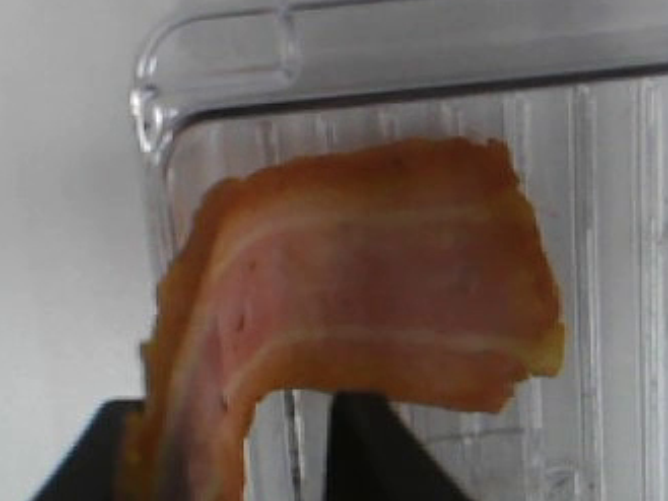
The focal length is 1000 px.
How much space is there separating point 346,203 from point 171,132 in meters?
0.03

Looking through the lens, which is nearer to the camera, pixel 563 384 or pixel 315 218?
pixel 315 218

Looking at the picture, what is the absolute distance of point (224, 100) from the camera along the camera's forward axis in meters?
0.18

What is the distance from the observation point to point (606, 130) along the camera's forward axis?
18.6cm

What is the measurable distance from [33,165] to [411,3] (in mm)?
74

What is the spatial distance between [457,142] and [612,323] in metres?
0.05

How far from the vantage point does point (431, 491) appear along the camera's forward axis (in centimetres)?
9.6

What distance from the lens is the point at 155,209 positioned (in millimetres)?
181

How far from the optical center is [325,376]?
18.1 cm

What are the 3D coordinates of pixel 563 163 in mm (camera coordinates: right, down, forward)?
(41, -16, 187)

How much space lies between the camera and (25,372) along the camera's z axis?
18.7 cm

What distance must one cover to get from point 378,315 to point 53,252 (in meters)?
0.06

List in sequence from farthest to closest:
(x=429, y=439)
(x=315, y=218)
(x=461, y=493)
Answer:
1. (x=429, y=439)
2. (x=315, y=218)
3. (x=461, y=493)

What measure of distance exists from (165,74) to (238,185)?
0.081 feet

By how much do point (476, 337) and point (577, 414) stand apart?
3.1 cm

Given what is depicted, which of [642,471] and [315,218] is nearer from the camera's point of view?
[315,218]

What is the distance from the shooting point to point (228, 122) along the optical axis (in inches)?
7.04

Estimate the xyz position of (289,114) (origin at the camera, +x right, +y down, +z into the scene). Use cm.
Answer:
(-0.8, -2.5, 18.0)

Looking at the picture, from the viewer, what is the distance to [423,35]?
17.9cm

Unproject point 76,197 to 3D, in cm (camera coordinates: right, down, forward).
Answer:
(-4.7, -1.0, 17.9)

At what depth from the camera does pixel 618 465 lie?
0.20 m

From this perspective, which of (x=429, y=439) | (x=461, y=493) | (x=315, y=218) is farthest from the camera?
(x=429, y=439)
